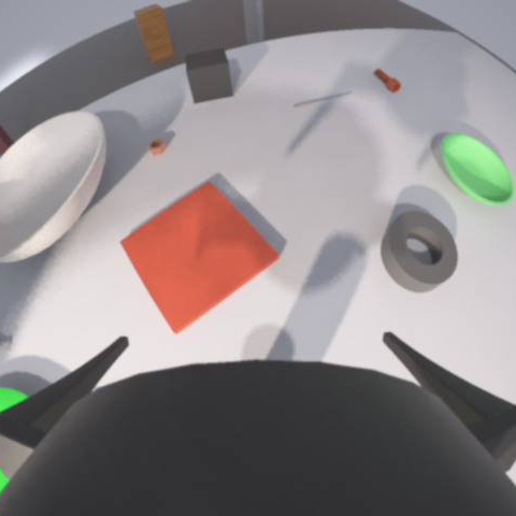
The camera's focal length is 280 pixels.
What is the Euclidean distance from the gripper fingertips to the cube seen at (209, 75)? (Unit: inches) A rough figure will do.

11 inches

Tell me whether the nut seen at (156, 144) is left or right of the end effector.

left

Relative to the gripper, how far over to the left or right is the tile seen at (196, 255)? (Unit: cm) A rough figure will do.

left: 4 centimeters

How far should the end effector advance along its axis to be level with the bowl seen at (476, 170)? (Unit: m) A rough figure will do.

0.14 meters

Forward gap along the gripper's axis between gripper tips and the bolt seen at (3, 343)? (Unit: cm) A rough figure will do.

6 centimeters

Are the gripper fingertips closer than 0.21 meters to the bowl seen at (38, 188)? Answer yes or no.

no

